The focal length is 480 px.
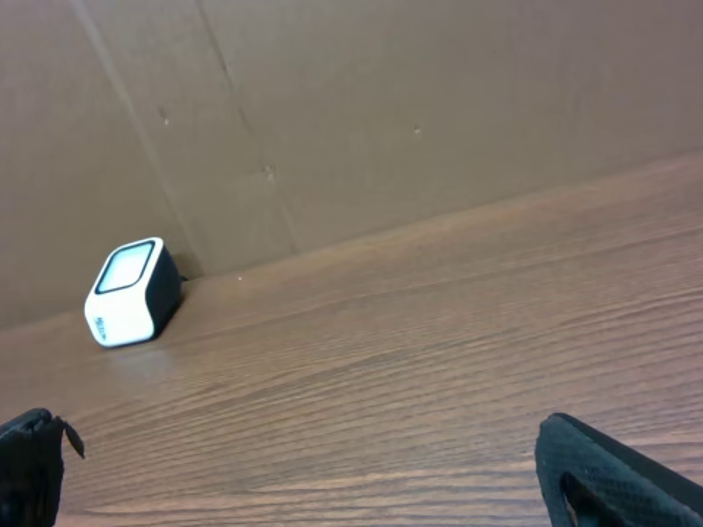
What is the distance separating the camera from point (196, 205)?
639 millimetres

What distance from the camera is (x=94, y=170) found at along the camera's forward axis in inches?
24.57

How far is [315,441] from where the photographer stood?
1.137 feet

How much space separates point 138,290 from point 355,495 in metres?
0.370

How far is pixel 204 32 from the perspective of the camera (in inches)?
21.05

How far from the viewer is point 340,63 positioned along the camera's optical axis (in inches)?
21.45

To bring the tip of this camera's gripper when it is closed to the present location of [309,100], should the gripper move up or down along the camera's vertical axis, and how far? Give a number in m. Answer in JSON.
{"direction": "up", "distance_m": 0.230}

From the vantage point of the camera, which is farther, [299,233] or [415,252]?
[299,233]

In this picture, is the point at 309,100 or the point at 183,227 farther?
the point at 183,227

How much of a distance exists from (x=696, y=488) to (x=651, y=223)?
47.0cm

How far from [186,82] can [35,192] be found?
29.3 centimetres

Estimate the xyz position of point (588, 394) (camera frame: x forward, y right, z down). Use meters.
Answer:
(0.318, 0.151, 0.084)

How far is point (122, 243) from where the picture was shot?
675mm

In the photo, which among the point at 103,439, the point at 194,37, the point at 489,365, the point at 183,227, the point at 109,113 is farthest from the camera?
the point at 183,227

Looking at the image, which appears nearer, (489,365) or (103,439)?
(489,365)

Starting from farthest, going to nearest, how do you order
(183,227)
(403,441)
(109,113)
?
(183,227), (109,113), (403,441)

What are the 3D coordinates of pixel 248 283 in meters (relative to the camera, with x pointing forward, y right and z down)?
(0.624, -0.138, 0.026)

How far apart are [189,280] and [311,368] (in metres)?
0.346

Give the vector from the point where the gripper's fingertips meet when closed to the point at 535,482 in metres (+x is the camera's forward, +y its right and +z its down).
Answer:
(0.180, 0.111, 0.088)

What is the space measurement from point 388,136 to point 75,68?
0.400m

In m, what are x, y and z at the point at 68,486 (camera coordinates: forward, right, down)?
(0.374, -0.236, 0.186)

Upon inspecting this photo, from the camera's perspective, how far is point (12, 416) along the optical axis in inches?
19.61

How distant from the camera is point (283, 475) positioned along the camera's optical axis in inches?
12.83

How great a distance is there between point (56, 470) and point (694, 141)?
0.675 meters

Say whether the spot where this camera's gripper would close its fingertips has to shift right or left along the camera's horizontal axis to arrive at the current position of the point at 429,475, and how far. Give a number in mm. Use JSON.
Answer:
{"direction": "right", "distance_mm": 56}

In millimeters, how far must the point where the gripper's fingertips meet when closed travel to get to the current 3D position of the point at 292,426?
288

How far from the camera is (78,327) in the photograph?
26.29 inches
